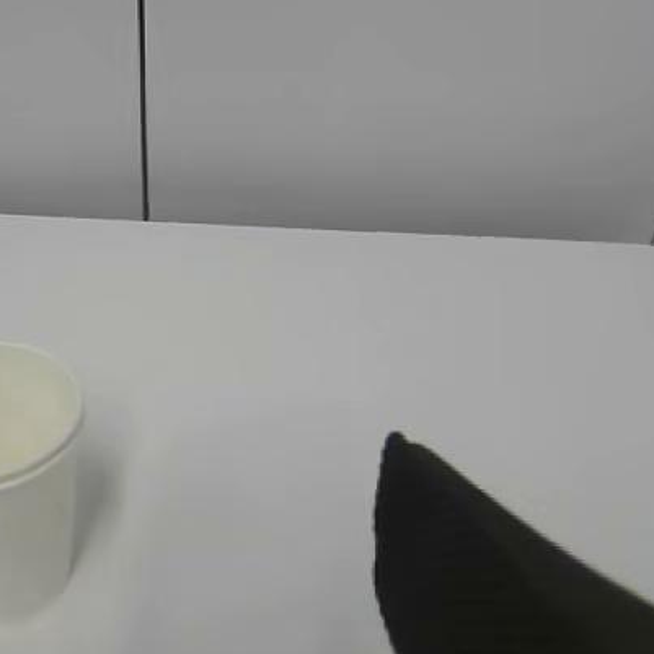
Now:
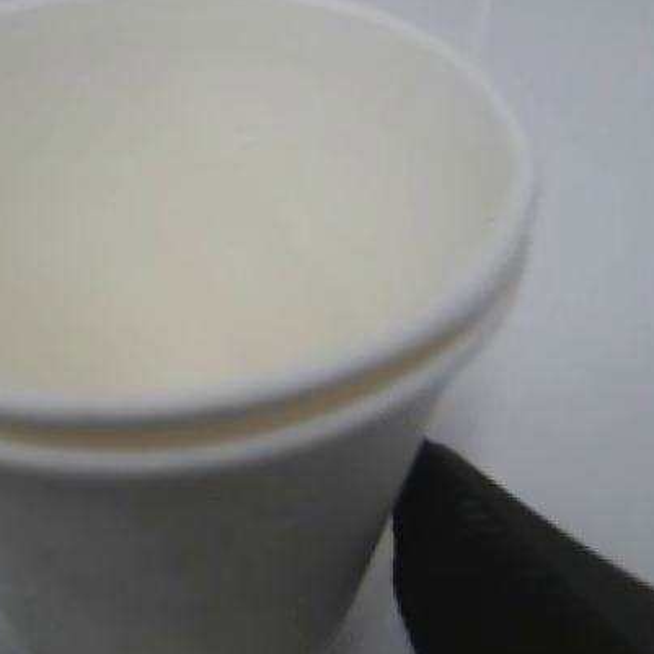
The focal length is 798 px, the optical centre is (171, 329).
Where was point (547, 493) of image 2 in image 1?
[149, 504]
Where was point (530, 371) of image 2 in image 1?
[145, 454]
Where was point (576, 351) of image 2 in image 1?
[164, 442]
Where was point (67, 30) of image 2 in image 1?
out of view
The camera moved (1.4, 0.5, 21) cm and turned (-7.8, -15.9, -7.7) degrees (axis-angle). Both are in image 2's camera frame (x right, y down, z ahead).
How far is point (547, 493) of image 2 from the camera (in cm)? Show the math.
In image 1: (149, 504)
Lens distortion: small
Corrected for the turn = (149, 504) rotated by (7.8, 15.9, 7.7) degrees = (356, 406)
Disparity in x = 356 - 547 = -191 px
Pixels from centre = 356 - 171 = 185 px
Depth = (focal length · move right - pixels from centre · move ahead) / disparity = (798 · 1.4 - 185 · 21) / (-191) = (1117.2 - 3885) / (-191) = -2767.8 / (-191) = 14.5 cm
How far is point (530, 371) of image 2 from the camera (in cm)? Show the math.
In image 1: (145, 454)
Lens distortion: small
Corrected for the turn = (145, 454) rotated by (7.8, 15.9, 7.7) degrees = (359, 356)
Disparity in x = 359 - 530 = -171 px
Pixels from centre = 359 - 171 = 188 px
Depth = (focal length · move right - pixels from centre · move ahead) / disparity = (798 · 1.4 - 188 · 21) / (-171) = (1117.2 - 3948) / (-171) = -2830.8 / (-171) = 16.6 cm
